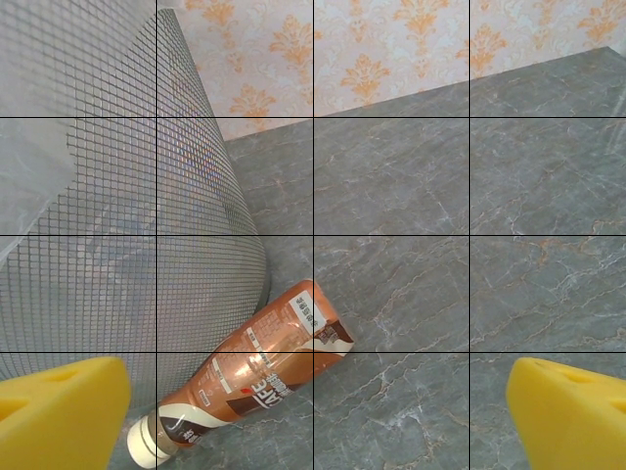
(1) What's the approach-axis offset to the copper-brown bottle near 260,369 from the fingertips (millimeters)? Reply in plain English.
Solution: It's 111 millimetres.
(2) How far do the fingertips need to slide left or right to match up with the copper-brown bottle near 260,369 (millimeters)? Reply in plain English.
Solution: It comes to 36 millimetres left.
